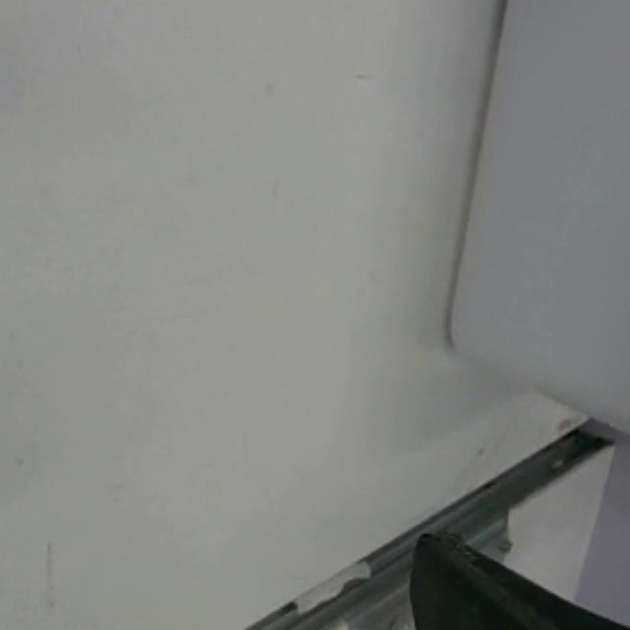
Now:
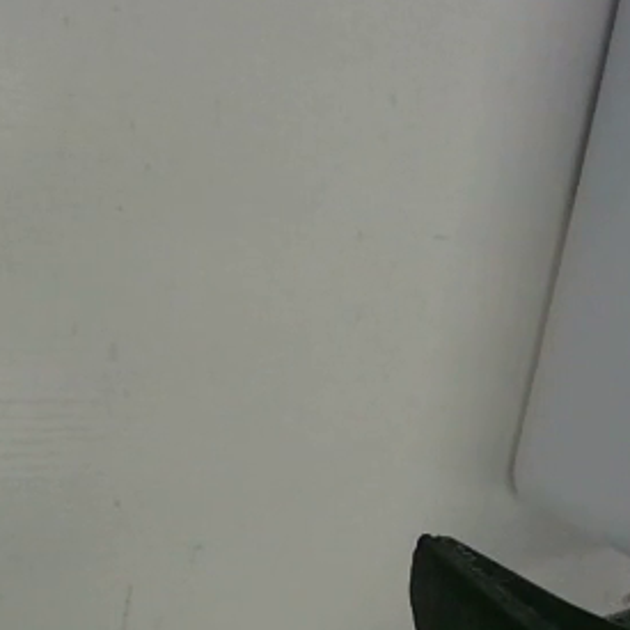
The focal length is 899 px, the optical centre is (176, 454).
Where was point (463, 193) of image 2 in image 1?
[383, 18]
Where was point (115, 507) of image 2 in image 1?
[19, 465]
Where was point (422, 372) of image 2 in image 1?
[350, 239]
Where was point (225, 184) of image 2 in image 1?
[99, 48]
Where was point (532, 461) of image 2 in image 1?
[471, 317]
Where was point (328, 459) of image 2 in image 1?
[255, 357]
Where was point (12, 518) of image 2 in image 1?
out of view
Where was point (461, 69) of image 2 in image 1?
out of view
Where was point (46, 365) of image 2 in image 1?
out of view
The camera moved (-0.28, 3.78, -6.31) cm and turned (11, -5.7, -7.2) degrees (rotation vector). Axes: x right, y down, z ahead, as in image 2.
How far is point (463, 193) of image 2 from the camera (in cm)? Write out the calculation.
In image 1: (383, 18)
Lens distortion: small
Corrected for the turn = (383, 18) rotated by (-11, 5.7, 7.2) degrees = (503, 238)
Shift in y = 238 - 193 = 45 px
Pixels from centre = 238 - 454 = -216 px
Depth = (focal length * move down - pixels from centre * move ahead) / shift = (899 * 3.78 - (-216) * (-6.31)) / 45 = (3398.22 - 1362.96) / 45 = 2035.26 / 45 = 45.2 cm
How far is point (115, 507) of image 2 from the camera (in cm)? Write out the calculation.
In image 1: (19, 465)
Lens distortion: small
Corrected for the turn = (19, 465) rotated by (-11, 5.7, 7.2) degrees = (97, 624)
Shift in y = 624 - 507 = 117 px
Pixels from centre = 624 - 454 = 170 px
Depth = (focal length * move down - pixels from centre * move ahead) / shift = (899 * 3.78 - 170 * (-6.31)) / 117 = (3398.22 - (-1072.7)) / 117 = 4470.92 / 117 = 38.2 cm
